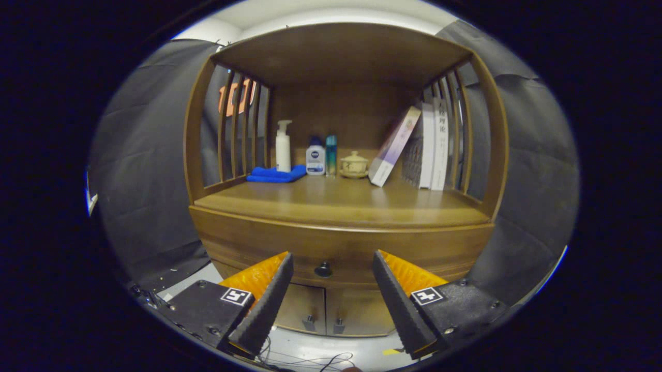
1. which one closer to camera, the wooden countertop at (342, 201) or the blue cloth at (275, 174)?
the wooden countertop
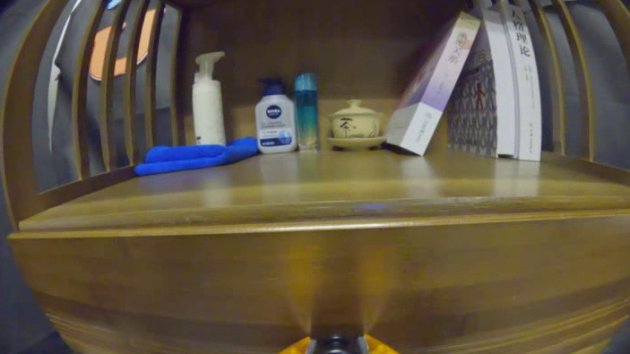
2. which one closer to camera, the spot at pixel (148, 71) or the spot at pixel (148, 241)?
the spot at pixel (148, 241)
